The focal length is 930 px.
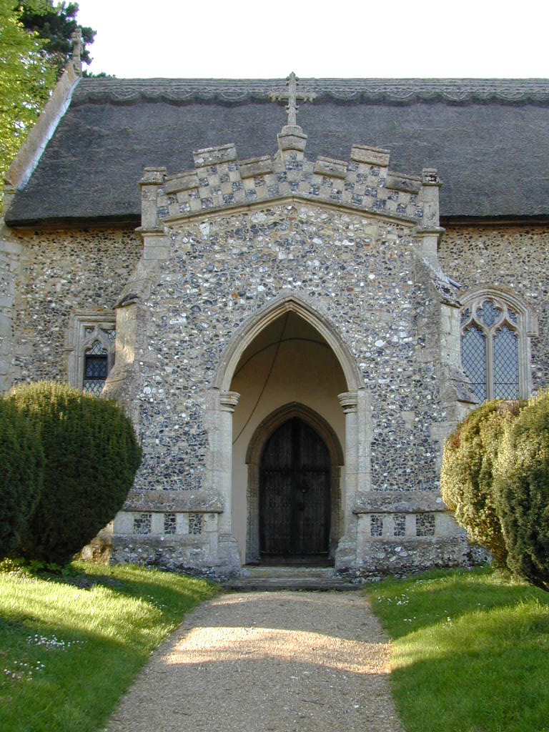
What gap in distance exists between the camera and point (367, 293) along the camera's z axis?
13.9m

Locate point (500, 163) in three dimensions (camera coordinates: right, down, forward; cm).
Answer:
(439, -393, 1795)

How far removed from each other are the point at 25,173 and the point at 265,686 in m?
13.1

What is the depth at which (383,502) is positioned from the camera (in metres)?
13.2

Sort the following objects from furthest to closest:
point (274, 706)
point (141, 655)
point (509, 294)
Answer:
point (509, 294)
point (141, 655)
point (274, 706)

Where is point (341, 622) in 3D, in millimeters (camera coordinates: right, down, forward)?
(701, 2695, 9711)

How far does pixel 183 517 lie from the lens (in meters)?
13.2

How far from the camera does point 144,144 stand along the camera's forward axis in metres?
19.0

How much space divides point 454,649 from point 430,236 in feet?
25.5

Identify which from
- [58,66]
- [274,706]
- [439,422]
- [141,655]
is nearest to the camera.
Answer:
[274,706]

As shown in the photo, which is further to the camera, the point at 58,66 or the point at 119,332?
the point at 58,66

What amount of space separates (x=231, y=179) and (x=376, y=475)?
503cm

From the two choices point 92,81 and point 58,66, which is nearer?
point 92,81

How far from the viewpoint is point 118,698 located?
6.75m

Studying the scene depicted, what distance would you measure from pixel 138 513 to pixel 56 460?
245 centimetres

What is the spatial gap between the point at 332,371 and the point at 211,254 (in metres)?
4.35

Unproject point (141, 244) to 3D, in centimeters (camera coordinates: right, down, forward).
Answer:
(-239, -219, 1670)

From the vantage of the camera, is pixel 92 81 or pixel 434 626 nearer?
pixel 434 626

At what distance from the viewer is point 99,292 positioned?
16.6 meters

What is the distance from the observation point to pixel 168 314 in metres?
13.9

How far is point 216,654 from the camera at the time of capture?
8.11 meters

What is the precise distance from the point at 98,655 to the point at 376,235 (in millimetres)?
8476

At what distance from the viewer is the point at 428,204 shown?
14234 mm
